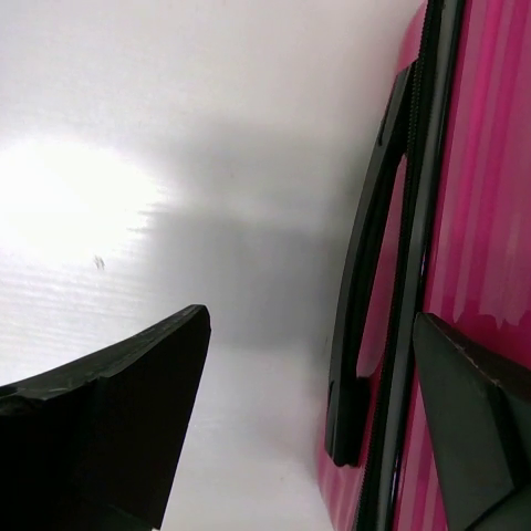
### If the robot was trying to centre the black side handle at pixel (347, 401), did its aim overshoot to the left?
yes

### If the robot finishes with the black side handle at pixel (347, 401) and moves on to the black zipper at pixel (434, 66), is its sideways motion in the image to the right or left?
right

### Once the picture is rotated 180 degrees, which would have the smaller top-origin y pixel value, the black side handle at pixel (347, 401) or the black zipper at pixel (434, 66)?
the black side handle

